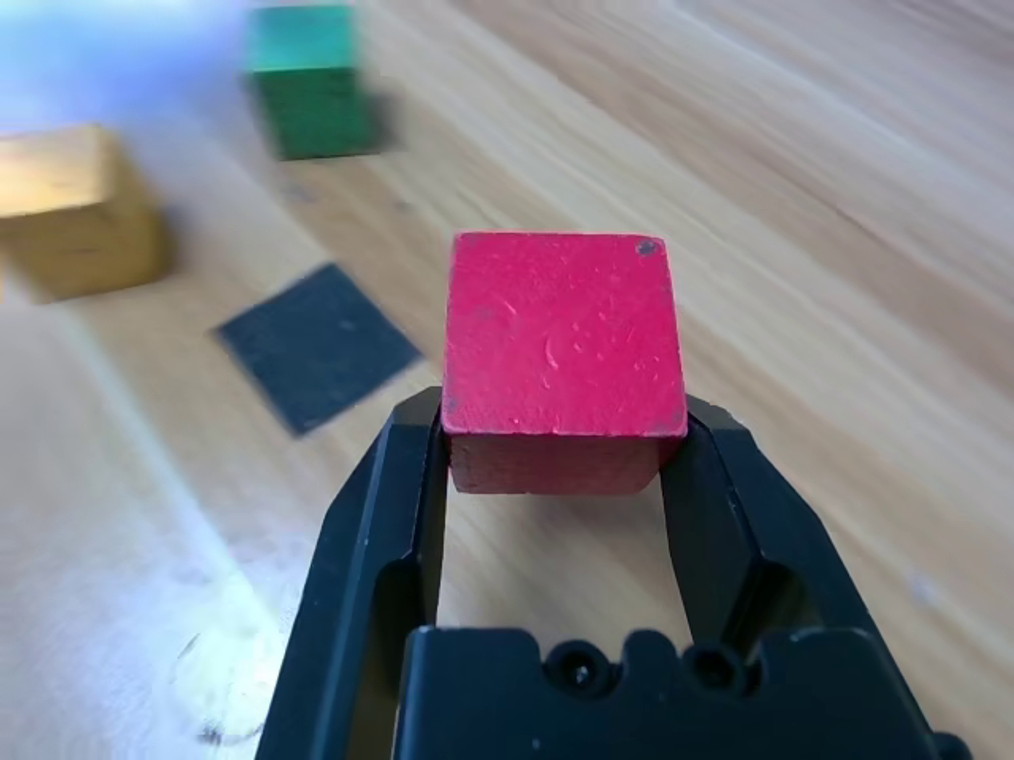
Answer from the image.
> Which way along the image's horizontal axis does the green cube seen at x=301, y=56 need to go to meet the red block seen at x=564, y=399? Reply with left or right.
Right.
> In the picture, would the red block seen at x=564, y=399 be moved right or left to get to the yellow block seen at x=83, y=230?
Left.
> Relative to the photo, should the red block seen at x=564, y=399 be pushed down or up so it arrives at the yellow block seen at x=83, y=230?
Up.
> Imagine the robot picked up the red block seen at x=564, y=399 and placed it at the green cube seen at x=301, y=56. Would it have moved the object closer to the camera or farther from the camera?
Farther.
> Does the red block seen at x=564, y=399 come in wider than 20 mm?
Yes.
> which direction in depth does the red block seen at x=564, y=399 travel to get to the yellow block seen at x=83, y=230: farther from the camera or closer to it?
Farther.
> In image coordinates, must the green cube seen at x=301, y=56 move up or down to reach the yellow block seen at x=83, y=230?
Down.
